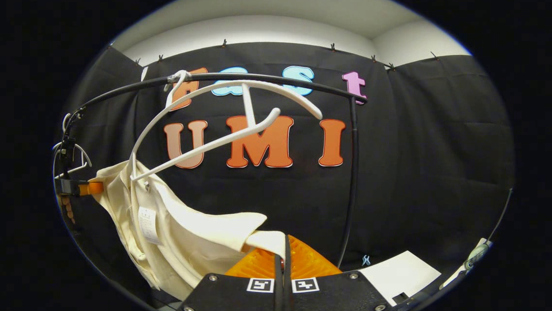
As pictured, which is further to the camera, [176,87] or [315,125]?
[315,125]

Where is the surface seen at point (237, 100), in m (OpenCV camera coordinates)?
(-0.220, -0.361, 0.826)

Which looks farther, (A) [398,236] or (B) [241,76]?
(A) [398,236]

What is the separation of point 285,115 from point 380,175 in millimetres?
788

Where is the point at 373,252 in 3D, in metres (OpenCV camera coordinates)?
(0.869, 0.956, 0.912)

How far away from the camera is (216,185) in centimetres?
82.7

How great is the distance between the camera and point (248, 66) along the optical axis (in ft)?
2.75

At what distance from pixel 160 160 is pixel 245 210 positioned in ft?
2.23

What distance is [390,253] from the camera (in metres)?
0.83

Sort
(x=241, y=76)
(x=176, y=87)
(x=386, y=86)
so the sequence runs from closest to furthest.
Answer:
(x=176, y=87)
(x=241, y=76)
(x=386, y=86)

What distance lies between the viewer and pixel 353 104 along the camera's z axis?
0.35 m

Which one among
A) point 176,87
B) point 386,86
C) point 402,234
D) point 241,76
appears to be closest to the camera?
point 176,87

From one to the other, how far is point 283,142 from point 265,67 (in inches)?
22.53

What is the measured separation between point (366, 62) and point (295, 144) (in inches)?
41.22

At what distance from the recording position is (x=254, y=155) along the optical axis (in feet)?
2.71

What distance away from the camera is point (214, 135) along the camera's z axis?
0.82m

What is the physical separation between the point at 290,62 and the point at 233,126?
61.1cm

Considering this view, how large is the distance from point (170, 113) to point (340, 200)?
1.27m

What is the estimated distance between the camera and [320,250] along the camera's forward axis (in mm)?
888

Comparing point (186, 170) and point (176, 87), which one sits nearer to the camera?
point (176, 87)

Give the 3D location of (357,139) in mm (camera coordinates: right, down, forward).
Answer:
(210, -51, 358)

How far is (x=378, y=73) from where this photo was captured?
0.91 meters

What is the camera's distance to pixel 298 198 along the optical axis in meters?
0.85
